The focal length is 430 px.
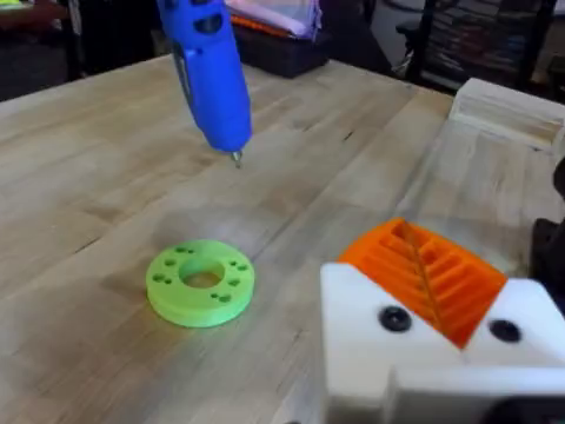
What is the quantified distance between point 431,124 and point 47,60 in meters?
2.751

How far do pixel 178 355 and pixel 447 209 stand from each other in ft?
1.222

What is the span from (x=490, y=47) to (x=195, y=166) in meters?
1.485

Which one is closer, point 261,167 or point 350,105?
point 261,167

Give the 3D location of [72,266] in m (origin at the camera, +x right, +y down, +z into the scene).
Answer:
(-0.182, 0.048, 0.379)

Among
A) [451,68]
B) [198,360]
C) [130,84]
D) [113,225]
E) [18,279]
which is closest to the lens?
[198,360]

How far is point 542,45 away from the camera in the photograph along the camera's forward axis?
1.486m

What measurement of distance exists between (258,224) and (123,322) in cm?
17.2

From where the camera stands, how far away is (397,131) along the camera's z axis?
0.705 m

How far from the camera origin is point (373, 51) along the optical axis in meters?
1.735

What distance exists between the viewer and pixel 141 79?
28.85 inches

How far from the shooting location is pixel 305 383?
31.4cm

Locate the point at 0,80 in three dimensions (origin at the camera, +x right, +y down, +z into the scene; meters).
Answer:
(-1.554, -0.724, 2.434)

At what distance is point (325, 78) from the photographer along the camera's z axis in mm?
866

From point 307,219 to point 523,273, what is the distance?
23.7 centimetres

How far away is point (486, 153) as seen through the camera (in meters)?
0.684

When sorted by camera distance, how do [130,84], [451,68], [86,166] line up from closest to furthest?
[86,166] < [130,84] < [451,68]

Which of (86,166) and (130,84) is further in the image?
(130,84)

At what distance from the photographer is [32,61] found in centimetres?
269.1

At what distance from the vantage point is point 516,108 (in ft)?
2.419

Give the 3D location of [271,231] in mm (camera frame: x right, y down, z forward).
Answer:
(-11, 21, 452)

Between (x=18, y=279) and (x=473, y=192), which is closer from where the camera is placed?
(x=18, y=279)

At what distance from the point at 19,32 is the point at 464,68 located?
2.911m
